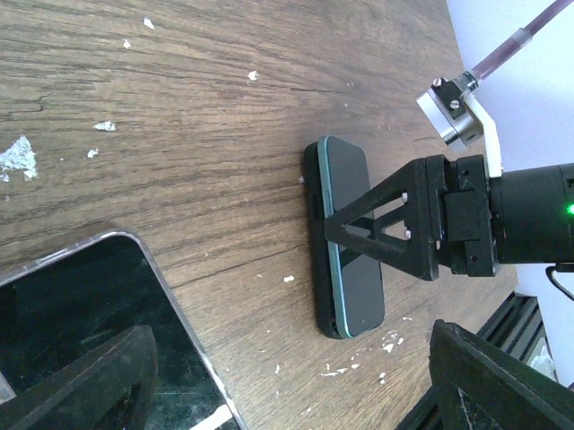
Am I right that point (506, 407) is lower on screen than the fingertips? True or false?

true

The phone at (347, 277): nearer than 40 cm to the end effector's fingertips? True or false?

true

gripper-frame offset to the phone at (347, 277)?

right: 4.0 cm, down: 7.2 cm and forward: 13.8 cm

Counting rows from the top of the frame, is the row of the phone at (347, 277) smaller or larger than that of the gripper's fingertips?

smaller

